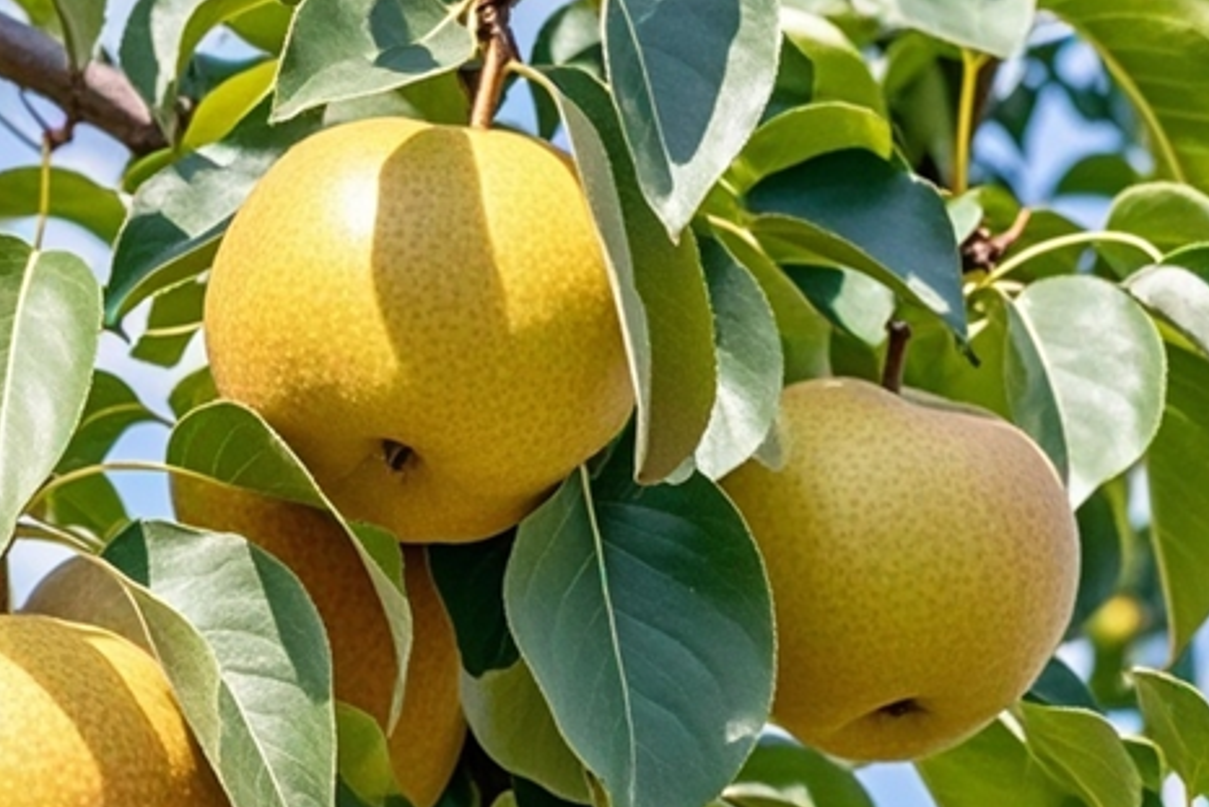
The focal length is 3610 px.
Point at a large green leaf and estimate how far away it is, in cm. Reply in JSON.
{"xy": [642, 284], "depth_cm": 67.9}
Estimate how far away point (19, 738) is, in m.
0.662
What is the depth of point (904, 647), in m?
0.747
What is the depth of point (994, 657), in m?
0.757
